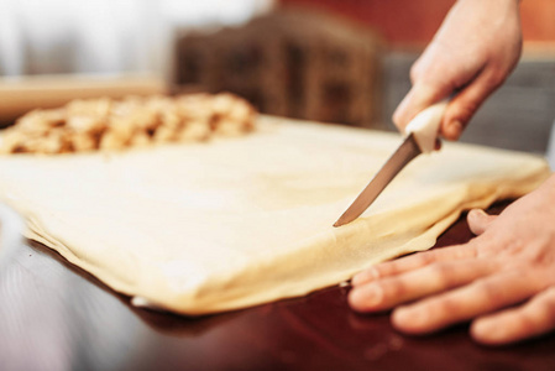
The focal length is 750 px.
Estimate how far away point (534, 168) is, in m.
0.831
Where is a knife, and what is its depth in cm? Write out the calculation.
Pixel: (399, 158)
Edge pixels: (340, 225), (448, 102)
Apparent span = sqrt((448 - 340)^2 + (225 - 102)^2) = 164 px
True span ≈ 14.6 cm
Distance from the camera = focal length * true span / apparent span = 750 * 14.6 / 164 = 66.8 cm
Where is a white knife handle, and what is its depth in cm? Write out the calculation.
Pixel: (427, 125)
Edge pixels: (418, 145), (441, 100)
Apparent span = sqrt((441 - 418)^2 + (145 - 100)^2) = 51 px
True span ≈ 4.6 cm
Distance from the camera = focal length * true span / apparent span = 750 * 4.6 / 51 = 67.6 cm
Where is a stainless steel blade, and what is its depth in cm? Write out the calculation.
Pixel: (381, 179)
Edge pixels: (340, 225), (415, 141)
Apparent span = sqrt((415 - 340)^2 + (225 - 141)^2) = 113 px
True span ≈ 9.7 cm
Distance from the camera = focal length * true span / apparent span = 750 * 9.7 / 113 = 64.4 cm
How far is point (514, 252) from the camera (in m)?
0.550
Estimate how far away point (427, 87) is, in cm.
74.6
